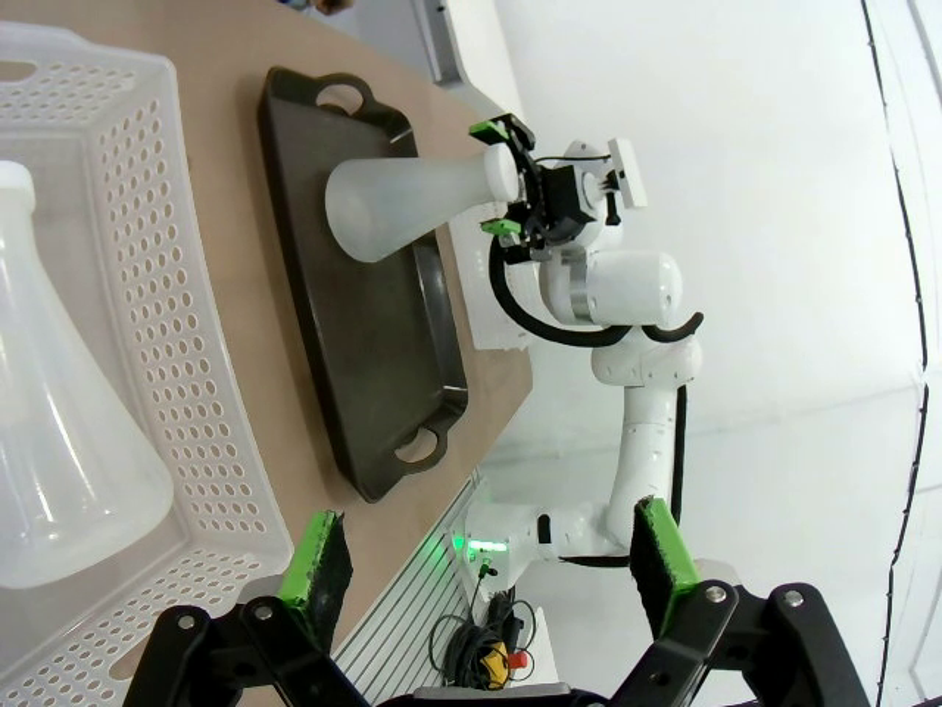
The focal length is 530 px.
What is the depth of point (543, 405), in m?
1.855
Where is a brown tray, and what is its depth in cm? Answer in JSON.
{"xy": [377, 323], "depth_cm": 54.7}
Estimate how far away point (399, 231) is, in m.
0.479
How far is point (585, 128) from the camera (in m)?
1.488
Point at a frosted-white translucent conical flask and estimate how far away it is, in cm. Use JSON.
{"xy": [384, 202], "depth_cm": 45.7}
